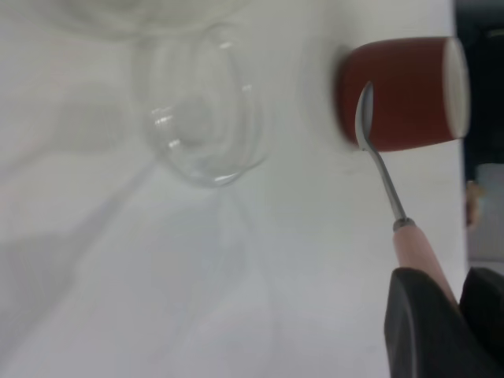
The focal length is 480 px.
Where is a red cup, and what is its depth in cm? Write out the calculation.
Position in the image: (417, 75)
Opposite edges: (395, 40), (409, 148)
Apparent span = √((409 − 395)² + (148 − 40)²) = 109 px
Actual span ≈ 8.7 cm
Distance from the camera = focal length × actual span / apparent span = 480 × 8.7 / 109 = 38.3 cm
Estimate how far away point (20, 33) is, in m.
0.179
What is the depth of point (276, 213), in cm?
32.7
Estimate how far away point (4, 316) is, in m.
0.171
